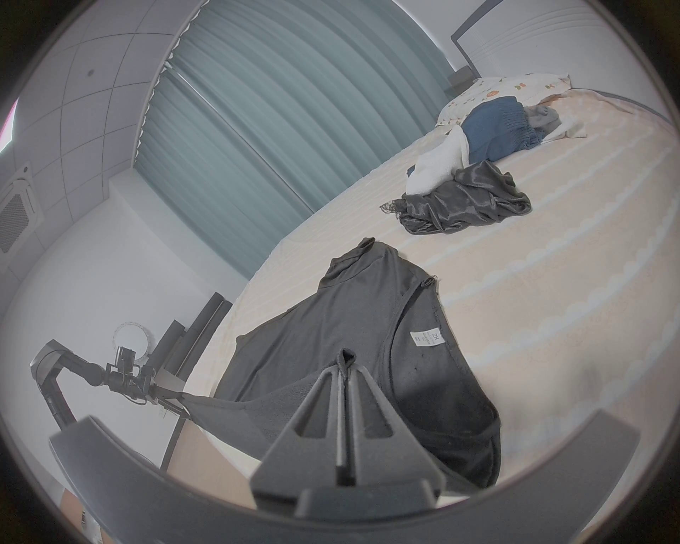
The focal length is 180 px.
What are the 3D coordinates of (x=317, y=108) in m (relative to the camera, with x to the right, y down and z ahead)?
(-0.175, -1.314, 1.168)

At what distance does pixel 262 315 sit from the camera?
606 millimetres

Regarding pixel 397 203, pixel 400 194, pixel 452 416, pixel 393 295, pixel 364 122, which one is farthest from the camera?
pixel 364 122

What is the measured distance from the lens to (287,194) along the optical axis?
170.6 centimetres

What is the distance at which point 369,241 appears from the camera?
402 mm

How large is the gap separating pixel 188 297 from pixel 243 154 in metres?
1.905

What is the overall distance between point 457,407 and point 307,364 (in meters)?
0.220

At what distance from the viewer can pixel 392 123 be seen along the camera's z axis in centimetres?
117.4

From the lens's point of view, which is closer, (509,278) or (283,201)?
(509,278)

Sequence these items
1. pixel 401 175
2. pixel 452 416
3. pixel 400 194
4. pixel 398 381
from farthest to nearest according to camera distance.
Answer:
pixel 401 175 → pixel 400 194 → pixel 398 381 → pixel 452 416

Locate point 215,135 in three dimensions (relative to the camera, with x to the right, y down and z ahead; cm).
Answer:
(-124.2, -136.1, 134.6)

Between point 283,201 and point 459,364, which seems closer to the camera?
point 459,364

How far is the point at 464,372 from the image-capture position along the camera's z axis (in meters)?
0.131

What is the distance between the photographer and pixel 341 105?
113.5cm

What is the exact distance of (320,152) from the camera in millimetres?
1411

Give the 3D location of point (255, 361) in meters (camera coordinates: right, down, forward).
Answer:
(-0.203, 0.213, 0.392)

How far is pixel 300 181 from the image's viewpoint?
1608 millimetres

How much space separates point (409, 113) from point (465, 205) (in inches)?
57.81

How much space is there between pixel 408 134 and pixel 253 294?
161.6cm

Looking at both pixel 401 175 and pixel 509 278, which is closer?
pixel 509 278

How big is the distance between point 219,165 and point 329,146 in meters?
1.201

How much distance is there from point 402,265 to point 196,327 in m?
2.548

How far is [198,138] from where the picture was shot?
1.355 m
